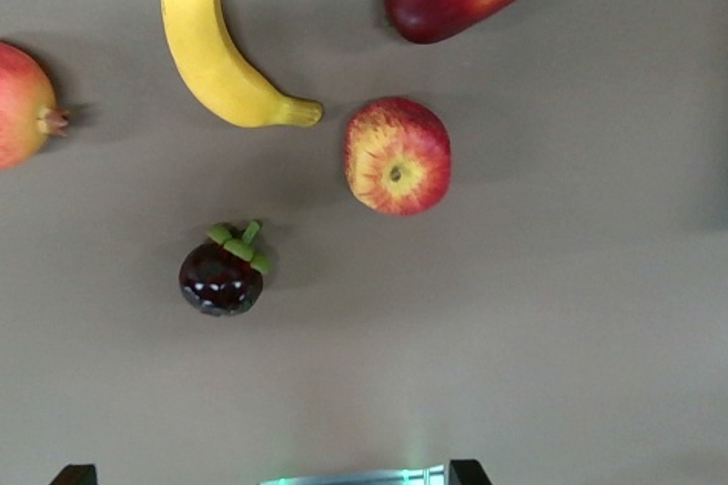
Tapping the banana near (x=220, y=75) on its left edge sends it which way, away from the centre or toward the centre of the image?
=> toward the centre
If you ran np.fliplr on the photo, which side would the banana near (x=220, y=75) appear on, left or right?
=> right
